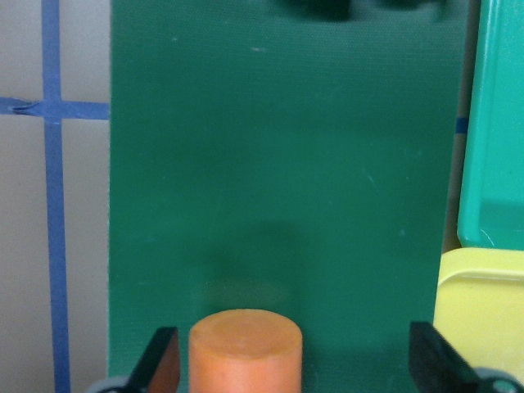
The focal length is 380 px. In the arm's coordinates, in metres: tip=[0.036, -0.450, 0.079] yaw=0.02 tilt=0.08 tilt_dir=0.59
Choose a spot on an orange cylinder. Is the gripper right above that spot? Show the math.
Orange cylinder: at (244, 351)
Spot straight below the gripper: (291, 333)
Offset right in the image ≈ -0.020 m
Offset up in the image ≈ 0.001 m
Image right, in the arm's axes = (cos(yaw), sin(yaw)) = (cos(0.02), sin(0.02)) = (1.000, 0.020)
Image up, in the arm's axes = (-sin(yaw), cos(yaw)) = (-0.020, 1.000)
Move = offset right × image right + offset up × image up = -0.020 × (1.000, 0.020) + 0.001 × (-0.020, 1.000) = (-0.020, 0.001) m
New position = tip + move = (0.036, -0.450) + (-0.020, 0.001) = (0.016, -0.449) m
Distance to move = √((-0.020)² + 0.001²) = 0.02002 m
Lined up (within 0.02 m)? 0.02002 ≥ 0.02, so no
